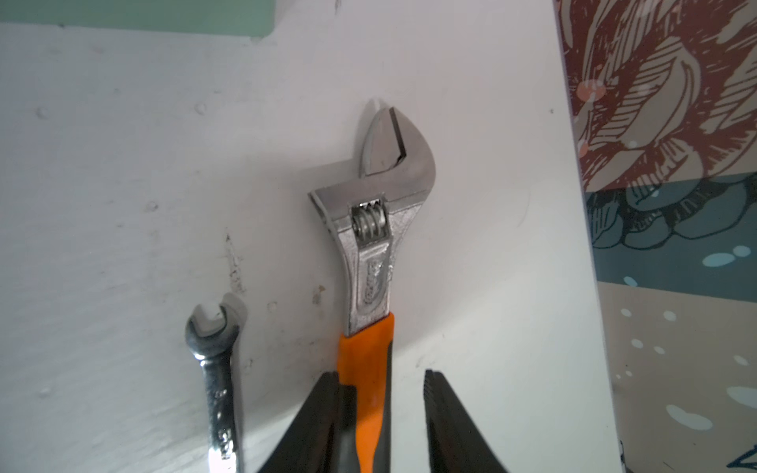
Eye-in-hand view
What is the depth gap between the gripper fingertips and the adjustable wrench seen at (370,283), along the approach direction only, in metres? Approx. 0.019 m.
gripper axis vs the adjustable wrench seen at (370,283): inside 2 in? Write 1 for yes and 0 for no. 1
